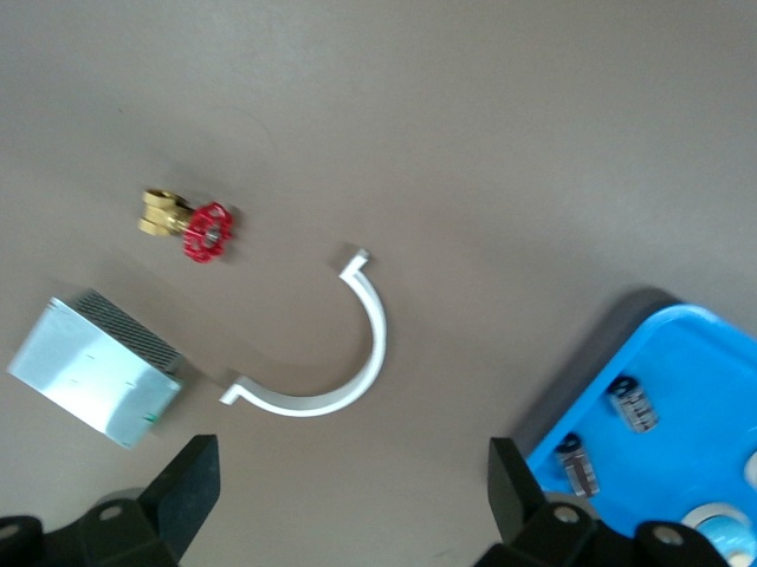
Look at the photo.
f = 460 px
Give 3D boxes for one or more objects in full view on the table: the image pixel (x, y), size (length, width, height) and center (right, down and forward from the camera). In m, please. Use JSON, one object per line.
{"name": "brass valve", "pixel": [166, 213], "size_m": [0.040, 0.035, 0.026], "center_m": [-0.177, -0.058, 0.391]}
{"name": "white curved handle", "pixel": [351, 275], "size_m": [0.193, 0.094, 0.027], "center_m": [-0.047, 0.065, 0.424]}
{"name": "silver metal box", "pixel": [85, 354], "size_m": [0.132, 0.100, 0.039], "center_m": [-0.256, 0.078, 0.432]}

